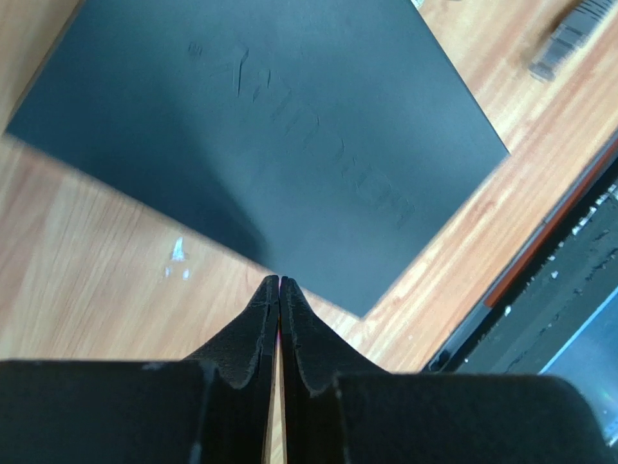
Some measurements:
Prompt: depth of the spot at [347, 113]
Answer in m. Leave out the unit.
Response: 0.129

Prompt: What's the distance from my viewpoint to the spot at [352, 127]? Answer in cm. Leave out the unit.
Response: 13.3

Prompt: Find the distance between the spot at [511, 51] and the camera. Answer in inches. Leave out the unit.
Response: 7.6

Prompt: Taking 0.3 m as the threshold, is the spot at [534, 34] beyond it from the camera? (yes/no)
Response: No.

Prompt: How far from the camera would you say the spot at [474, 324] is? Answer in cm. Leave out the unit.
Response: 31.0

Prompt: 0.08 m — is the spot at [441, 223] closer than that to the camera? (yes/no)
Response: No.

